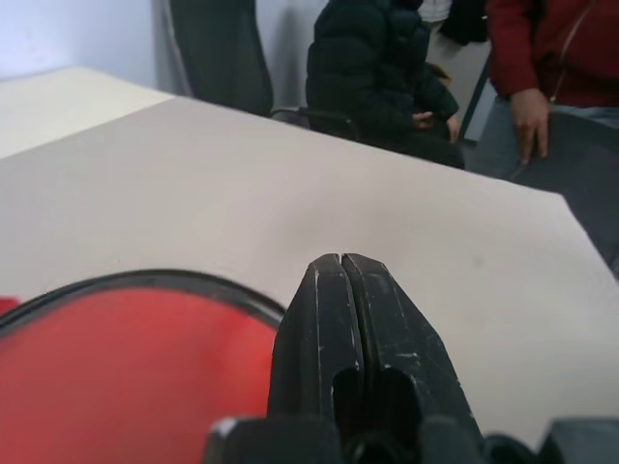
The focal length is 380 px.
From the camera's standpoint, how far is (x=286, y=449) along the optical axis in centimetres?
4.9

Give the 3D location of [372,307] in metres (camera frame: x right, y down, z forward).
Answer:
(0.012, 0.014, 0.070)

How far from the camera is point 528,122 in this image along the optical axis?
84.2cm

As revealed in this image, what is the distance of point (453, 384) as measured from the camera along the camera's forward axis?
0.061 m

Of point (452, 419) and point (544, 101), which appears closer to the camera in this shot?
point (452, 419)

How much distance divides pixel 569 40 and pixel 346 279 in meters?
1.009

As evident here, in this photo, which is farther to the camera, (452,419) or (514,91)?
(514,91)

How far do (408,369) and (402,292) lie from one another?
0.062 ft

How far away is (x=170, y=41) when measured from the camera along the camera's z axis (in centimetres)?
116.3

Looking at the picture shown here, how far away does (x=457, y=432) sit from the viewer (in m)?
0.053

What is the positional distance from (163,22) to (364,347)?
4.259 ft

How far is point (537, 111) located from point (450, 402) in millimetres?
964

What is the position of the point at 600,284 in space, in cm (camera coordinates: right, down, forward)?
(30.0, 5.3, 38.9)

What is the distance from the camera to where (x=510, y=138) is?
873mm

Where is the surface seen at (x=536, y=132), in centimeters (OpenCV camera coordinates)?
(50.8, -22.4, 84.6)

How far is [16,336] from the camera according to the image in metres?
0.206

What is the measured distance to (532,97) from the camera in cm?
84.0

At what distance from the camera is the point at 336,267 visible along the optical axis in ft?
0.274
